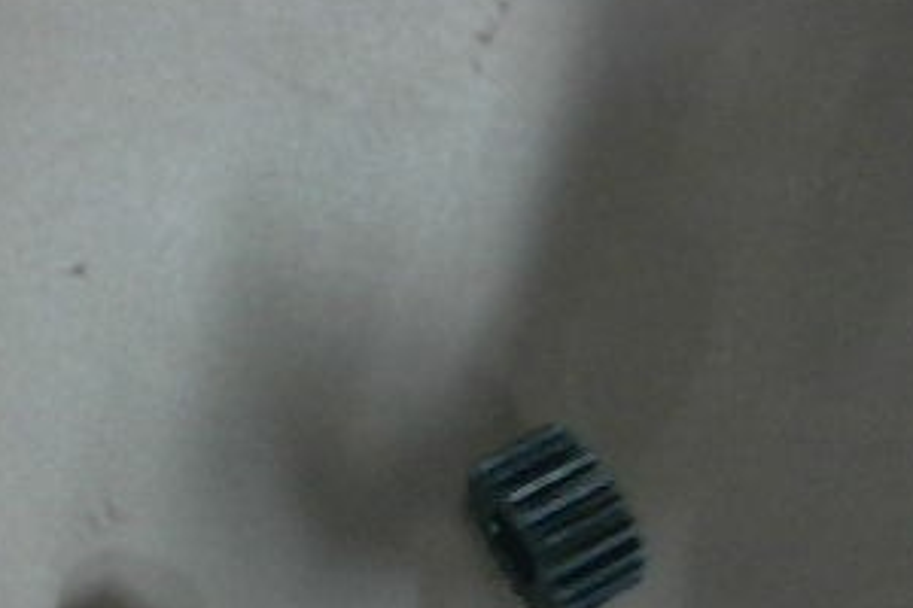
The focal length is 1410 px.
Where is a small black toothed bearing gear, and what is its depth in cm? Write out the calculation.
Location: (552, 515)
Endpoints: (512, 446), (603, 604)
Apparent size = √((603 - 512)² + (604 - 446)²) = 182 px
True size ≈ 2.3 cm
Depth = focal length × true size / apparent size = 1410 × 2.3 / 182 = 17.8 cm
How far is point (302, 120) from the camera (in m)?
0.168
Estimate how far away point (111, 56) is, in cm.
16.8
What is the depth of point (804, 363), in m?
0.172
